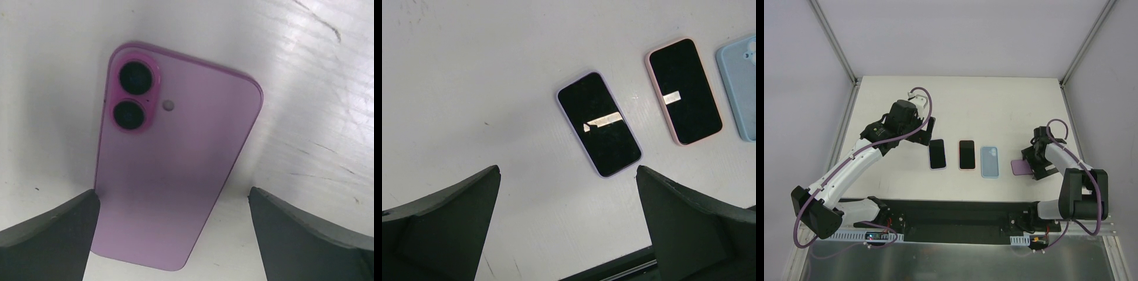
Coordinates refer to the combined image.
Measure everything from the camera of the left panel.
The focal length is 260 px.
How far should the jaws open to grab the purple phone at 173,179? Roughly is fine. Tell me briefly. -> The purple phone at 173,179 is roughly 3 in across.
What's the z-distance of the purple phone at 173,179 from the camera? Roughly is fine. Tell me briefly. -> The purple phone at 173,179 is at a depth of 6 in.
